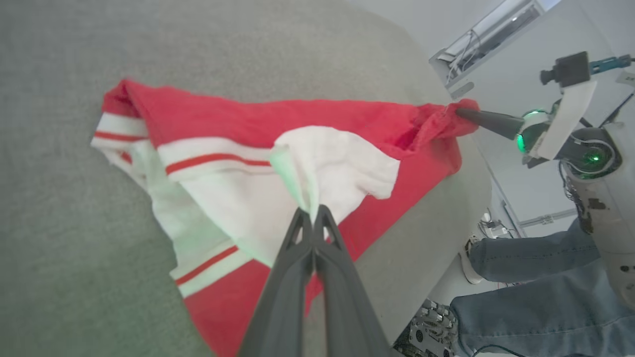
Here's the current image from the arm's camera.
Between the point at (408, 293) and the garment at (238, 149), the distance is 8 inches.
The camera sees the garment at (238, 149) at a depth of 7 inches.
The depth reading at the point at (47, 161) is 5 inches.
